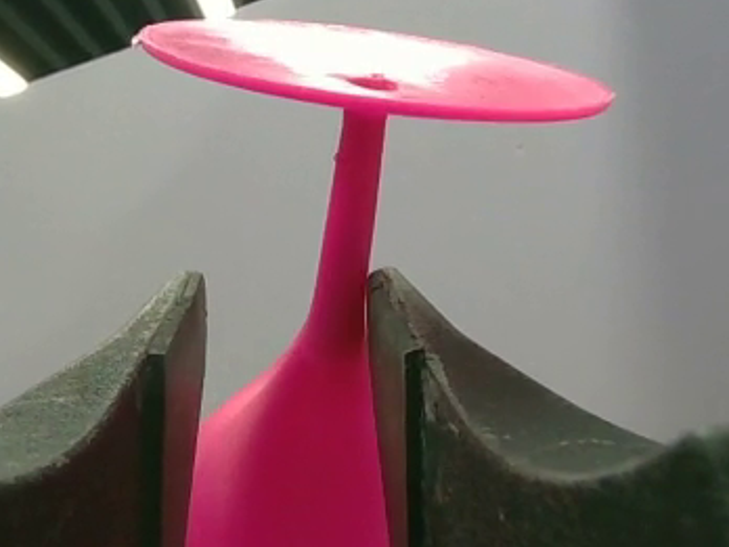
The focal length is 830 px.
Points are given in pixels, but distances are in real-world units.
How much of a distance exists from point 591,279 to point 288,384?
0.593m

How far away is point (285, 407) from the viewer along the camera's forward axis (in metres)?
0.156

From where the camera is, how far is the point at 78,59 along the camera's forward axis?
321.7 centimetres

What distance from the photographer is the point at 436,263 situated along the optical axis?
0.719m

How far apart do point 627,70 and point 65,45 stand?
9.329 feet

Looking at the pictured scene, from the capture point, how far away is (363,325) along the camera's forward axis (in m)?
0.157

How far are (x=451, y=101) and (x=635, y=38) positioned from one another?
0.662 meters

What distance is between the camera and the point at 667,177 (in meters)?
0.719

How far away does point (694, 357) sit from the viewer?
2.324 ft

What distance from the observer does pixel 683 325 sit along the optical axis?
2.329 ft

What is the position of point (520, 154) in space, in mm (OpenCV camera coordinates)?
(135, -105, 725)

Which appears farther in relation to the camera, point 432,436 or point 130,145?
point 130,145

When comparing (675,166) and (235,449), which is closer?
(235,449)

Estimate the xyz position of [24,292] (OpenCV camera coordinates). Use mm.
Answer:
(-307, 18, 723)

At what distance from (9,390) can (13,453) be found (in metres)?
0.713

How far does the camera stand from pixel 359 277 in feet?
0.504

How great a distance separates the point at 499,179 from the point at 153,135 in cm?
31.1

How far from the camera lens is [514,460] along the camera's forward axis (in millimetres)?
69

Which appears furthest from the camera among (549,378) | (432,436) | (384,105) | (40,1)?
(40,1)

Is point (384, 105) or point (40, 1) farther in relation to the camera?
point (40, 1)

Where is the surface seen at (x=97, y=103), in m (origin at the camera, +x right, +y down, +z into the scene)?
(-0.247, -0.157, 0.734)

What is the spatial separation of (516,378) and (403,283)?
42 millimetres

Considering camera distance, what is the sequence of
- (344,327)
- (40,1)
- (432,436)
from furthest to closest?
1. (40,1)
2. (344,327)
3. (432,436)
